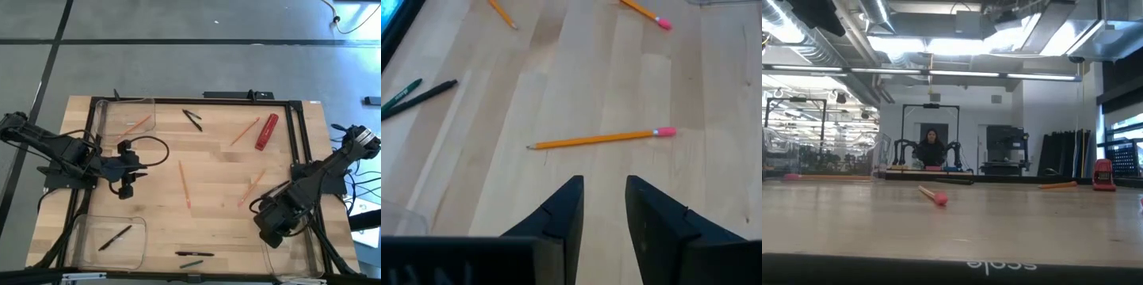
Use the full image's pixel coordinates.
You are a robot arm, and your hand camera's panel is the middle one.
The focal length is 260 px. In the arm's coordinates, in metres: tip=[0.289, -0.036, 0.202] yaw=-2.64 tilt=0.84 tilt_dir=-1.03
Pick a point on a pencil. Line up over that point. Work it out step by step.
Pencil: pixel (599, 140)
Going straight down, the gripper lands at: (600, 247)
Offset right in the image ~ 0.003 m
Offset up in the image ~ 0.137 m
Image right, in the arm's axes = (cos(yaw), sin(yaw)) = (cos(-2.64), sin(-2.64)) = (-0.877, -0.481)
Image up, in the arm's axes = (-sin(yaw), cos(yaw)) = (0.481, -0.877)
Move = offset right * image right + offset up * image up = 0.003 * (-0.877, -0.481) + 0.137 * (0.481, -0.877) = (0.063, -0.122) m
New position = tip + move = (0.289, -0.036) + (0.063, -0.122) = (0.352, -0.158) m
Distance to move = sqrt(0.063**2 + (-0.122)**2) = 0.137 m
Lined up to begin with (within 0.02 m)? 0.137 >= 0.02, so no
